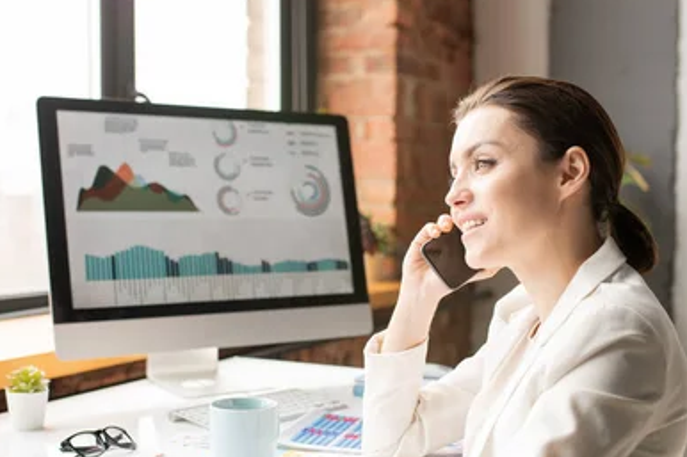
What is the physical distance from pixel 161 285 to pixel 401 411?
0.52 metres

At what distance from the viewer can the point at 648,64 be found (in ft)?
9.73

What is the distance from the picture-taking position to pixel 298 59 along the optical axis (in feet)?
10.0

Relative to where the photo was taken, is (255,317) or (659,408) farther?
(255,317)

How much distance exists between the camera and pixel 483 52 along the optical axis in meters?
3.33

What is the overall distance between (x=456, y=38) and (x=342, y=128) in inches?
57.3

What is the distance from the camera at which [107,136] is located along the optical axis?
1657 mm

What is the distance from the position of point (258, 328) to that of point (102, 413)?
0.32 m

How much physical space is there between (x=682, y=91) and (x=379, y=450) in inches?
77.3

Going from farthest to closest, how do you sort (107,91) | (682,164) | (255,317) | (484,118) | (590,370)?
(682,164) → (107,91) → (255,317) → (484,118) → (590,370)

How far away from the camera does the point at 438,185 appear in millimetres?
3251

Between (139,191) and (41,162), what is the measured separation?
6.7 inches

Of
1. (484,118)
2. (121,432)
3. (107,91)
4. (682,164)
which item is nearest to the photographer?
(484,118)

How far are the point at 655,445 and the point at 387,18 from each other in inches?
83.0

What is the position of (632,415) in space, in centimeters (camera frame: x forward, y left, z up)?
(95, -29, -19)

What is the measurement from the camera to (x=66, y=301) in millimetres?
1551

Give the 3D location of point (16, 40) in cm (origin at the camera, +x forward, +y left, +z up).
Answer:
(227, 76, 44)

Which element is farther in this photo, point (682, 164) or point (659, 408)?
point (682, 164)

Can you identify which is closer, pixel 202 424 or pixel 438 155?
pixel 202 424

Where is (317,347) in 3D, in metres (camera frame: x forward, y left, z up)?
(2.73, 0.07, -0.34)

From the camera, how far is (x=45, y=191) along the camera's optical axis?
1.57 meters

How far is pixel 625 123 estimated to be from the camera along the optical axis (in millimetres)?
3015

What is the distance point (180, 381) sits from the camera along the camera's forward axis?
5.92 feet
